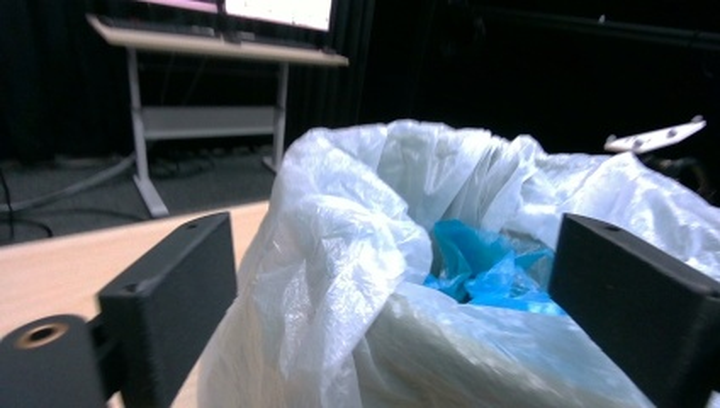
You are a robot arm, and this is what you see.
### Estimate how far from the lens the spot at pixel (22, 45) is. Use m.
1.63

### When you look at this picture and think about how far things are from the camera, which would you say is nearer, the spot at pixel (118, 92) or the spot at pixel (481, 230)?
spot at pixel (481, 230)

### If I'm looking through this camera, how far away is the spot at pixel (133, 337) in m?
0.06

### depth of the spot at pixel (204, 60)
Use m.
1.95

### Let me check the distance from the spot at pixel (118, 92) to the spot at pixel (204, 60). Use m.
0.48

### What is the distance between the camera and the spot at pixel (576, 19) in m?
1.23

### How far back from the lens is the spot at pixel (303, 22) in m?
2.03

